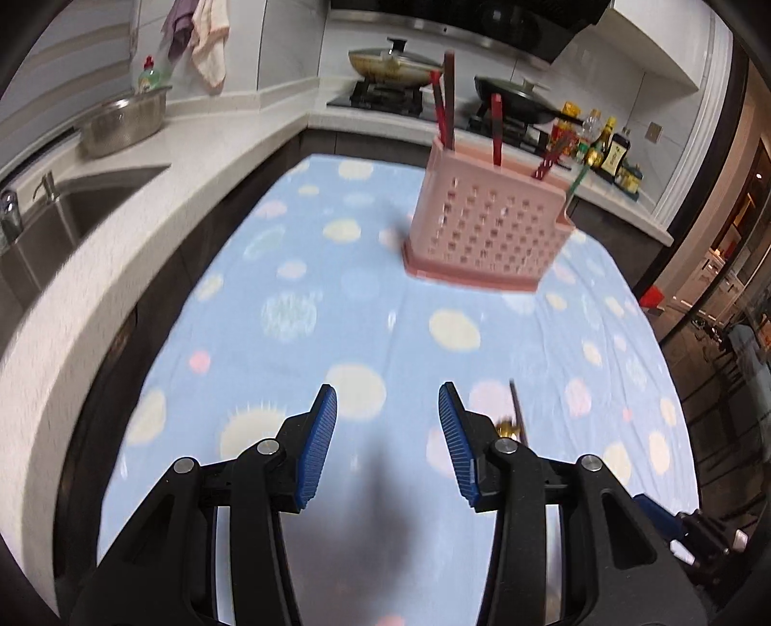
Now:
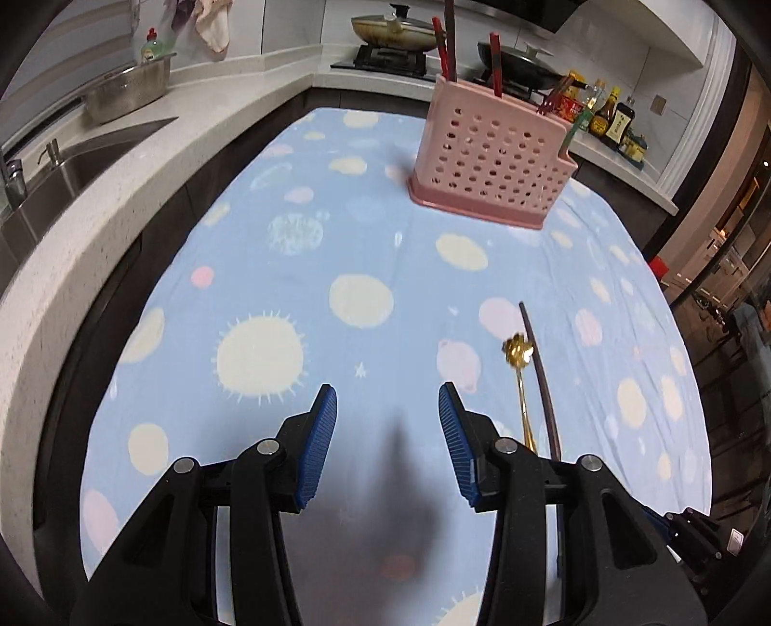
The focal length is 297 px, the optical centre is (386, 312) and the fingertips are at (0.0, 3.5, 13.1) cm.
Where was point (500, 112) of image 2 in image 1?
[499, 183]
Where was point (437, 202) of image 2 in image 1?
[432, 271]
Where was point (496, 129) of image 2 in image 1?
[494, 199]
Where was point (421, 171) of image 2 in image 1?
[416, 241]
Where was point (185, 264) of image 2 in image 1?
[182, 344]
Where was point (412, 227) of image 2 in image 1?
[406, 304]
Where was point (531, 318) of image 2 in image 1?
[521, 397]
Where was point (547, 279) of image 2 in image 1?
[539, 350]
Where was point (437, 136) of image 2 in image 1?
[433, 208]
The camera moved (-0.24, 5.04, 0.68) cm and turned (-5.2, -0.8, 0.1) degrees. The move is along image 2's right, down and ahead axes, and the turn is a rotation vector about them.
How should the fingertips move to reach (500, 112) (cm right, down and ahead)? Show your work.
Same point in image 1: (499, 183)
Lens distortion: too large to triangulate
Depth ≈ 22.1 cm
Right of the camera ≈ 11.0 cm
Down from the camera ≈ -19.1 cm
From the fingertips = (right, down, depth) - fingertips = (11.0, -19.1, 22.1) - (0.0, 3.5, 13.1) = (11.0, -22.6, 9.0) cm
Would closing now pinch that exact spot? no
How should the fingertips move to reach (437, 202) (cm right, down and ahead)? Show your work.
Same point in image 1: (432, 271)
Lens distortion: too large to triangulate
Depth ≈ 31.7 cm
Right of the camera ≈ 5.8 cm
Down from the camera ≈ -12.5 cm
From the fingertips = (right, down, depth) - fingertips = (5.8, -12.5, 31.7) - (0.0, 3.5, 13.1) = (5.8, -16.0, 18.6) cm
Would closing now pinch that exact spot? no
